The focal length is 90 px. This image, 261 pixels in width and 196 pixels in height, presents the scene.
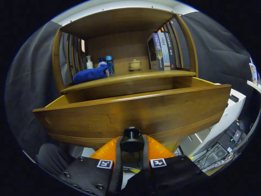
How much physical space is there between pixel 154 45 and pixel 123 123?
45.2 cm

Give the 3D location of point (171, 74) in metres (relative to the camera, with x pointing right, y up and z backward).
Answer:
(0.138, 0.091, -0.270)

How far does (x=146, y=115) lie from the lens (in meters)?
0.135

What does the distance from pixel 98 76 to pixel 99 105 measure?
297 millimetres

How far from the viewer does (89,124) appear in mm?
140

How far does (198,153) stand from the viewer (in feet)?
1.530

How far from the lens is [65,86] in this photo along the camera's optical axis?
323 millimetres

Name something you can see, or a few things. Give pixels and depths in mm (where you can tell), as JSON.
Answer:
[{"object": "flat black plate", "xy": [87, 174]}, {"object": "countertop", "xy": [127, 77], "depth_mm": 279}]

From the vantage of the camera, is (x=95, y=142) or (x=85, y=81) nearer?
(x=95, y=142)

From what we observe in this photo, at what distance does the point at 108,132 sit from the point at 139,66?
1.578ft

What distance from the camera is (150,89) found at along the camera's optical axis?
0.433 m

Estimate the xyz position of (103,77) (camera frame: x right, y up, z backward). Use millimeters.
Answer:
(-127, 107, -393)

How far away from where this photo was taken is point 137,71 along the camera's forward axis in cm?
43.4

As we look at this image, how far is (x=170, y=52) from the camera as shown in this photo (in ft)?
1.217

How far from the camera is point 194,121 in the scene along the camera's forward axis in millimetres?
145

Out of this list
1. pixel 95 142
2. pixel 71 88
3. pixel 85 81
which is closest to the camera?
pixel 95 142

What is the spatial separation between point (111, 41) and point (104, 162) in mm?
714

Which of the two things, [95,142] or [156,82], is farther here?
[156,82]
